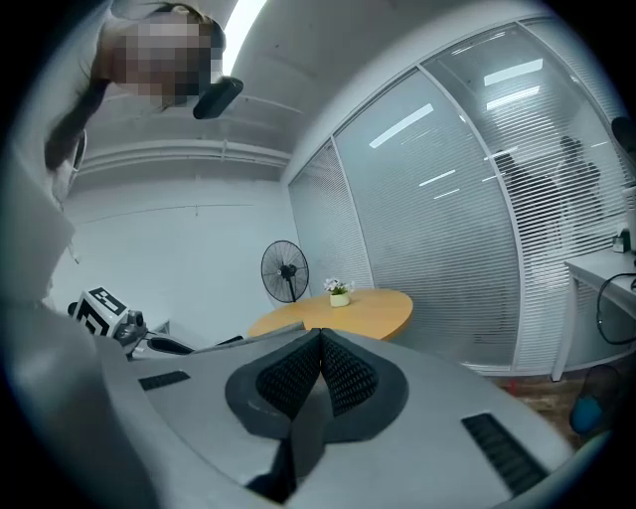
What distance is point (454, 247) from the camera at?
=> I'd say 0.77 meters.
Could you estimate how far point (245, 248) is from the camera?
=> That's 1.95 meters.
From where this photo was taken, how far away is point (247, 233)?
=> Somewhere near 2.00 meters.
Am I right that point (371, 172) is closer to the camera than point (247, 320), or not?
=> yes
